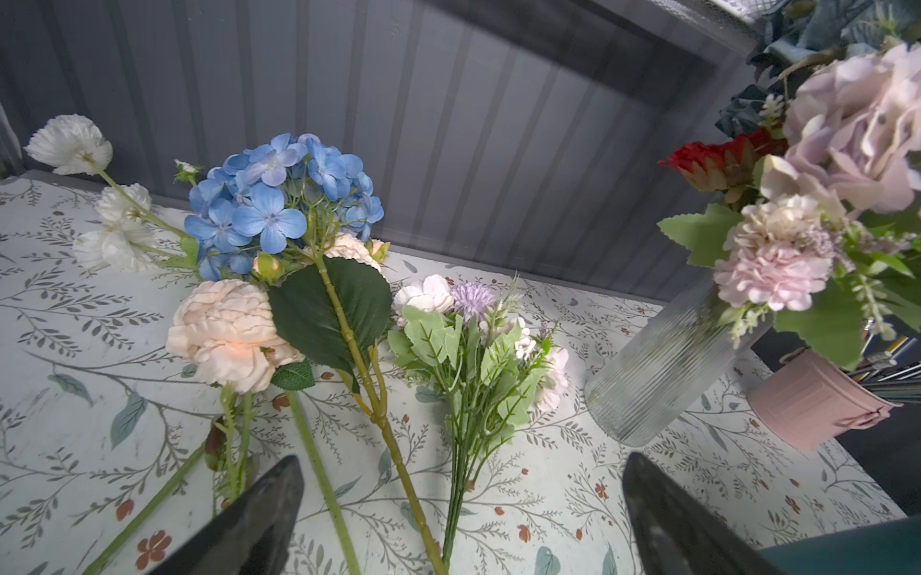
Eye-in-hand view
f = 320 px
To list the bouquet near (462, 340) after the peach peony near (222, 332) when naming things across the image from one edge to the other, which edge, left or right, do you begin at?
left
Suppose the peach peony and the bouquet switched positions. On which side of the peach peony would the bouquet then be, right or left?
left
